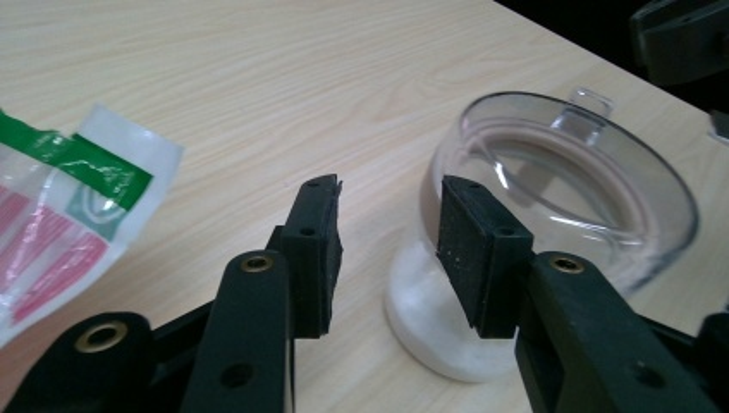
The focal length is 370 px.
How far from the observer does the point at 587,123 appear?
0.511ft

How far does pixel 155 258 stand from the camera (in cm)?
19.1

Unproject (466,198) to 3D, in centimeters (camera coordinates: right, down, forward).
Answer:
(2.6, -0.2, 9.4)

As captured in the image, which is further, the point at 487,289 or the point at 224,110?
the point at 224,110

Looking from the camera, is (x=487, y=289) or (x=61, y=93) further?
(x=61, y=93)

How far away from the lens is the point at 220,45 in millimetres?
322

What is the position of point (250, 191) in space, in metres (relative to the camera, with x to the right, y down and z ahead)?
(-0.070, -0.009, 0.227)

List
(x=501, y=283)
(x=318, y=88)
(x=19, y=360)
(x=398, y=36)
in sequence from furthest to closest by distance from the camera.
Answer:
(x=398, y=36)
(x=318, y=88)
(x=19, y=360)
(x=501, y=283)

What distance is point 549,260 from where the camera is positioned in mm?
75

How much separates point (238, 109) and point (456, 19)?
0.29 metres

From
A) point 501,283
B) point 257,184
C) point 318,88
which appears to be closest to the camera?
point 501,283

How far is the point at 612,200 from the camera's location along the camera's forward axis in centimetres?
14.1

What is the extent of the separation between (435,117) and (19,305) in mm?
272

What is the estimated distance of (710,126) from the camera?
13.97 inches

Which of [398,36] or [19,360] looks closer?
[19,360]

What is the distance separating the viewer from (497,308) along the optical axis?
0.267ft

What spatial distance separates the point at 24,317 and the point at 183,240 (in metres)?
0.11

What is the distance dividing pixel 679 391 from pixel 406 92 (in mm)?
297

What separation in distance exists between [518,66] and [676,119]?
0.16 metres

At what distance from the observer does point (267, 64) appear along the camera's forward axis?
1.033 feet

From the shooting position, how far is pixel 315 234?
3.09 inches

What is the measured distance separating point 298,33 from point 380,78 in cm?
9.7

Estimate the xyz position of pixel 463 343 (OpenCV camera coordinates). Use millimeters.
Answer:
(48, 66, 181)
